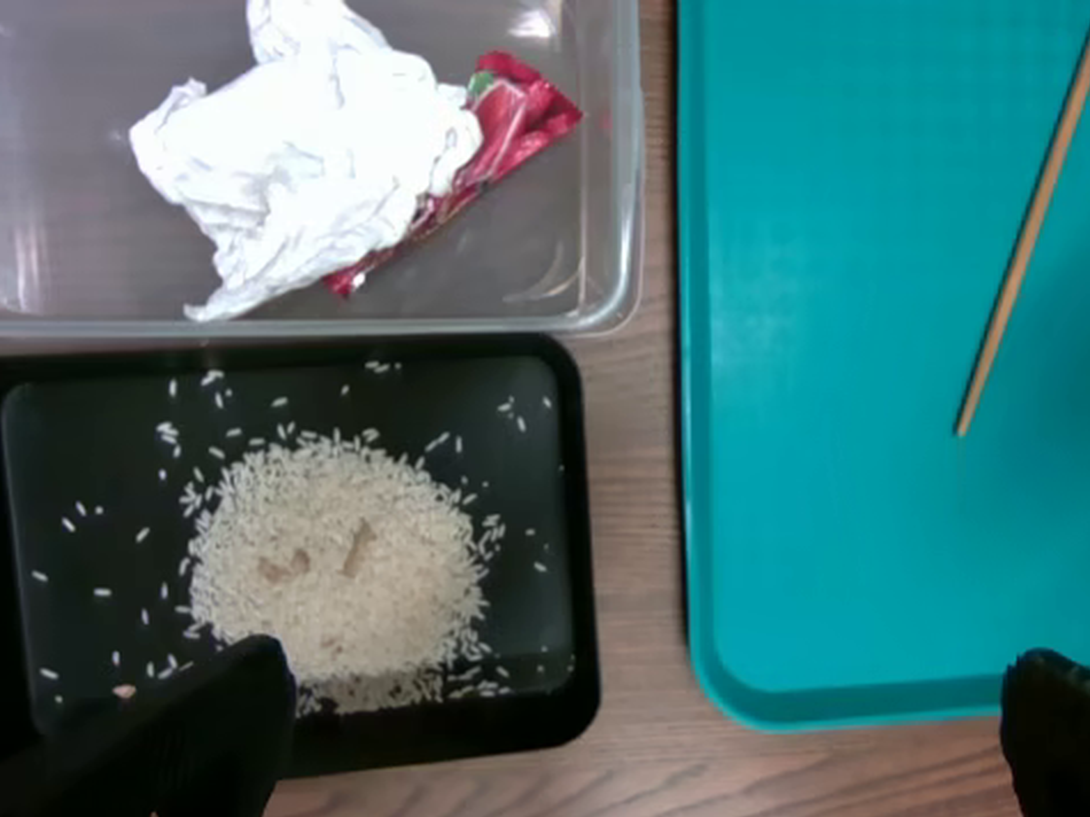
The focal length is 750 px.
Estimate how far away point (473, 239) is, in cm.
35.2
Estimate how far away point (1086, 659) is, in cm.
40.6
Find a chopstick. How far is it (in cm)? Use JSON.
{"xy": [1003, 317], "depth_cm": 38.5}
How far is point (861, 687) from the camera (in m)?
0.390
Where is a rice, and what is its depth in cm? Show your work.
Position in the image: (361, 593)
Edges: (190, 580), (481, 567)
Span in the image = sqrt((481 - 190)**2 + (580 - 567)**2) = 291 px
Physical span ~ 13.3 cm
Depth = focal length * physical span / span in the image = 750 * 13.3 / 291 = 34.3 cm
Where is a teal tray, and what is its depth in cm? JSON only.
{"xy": [907, 551], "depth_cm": 38.9}
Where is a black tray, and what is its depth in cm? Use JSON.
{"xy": [35, 425], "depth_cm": 33.1}
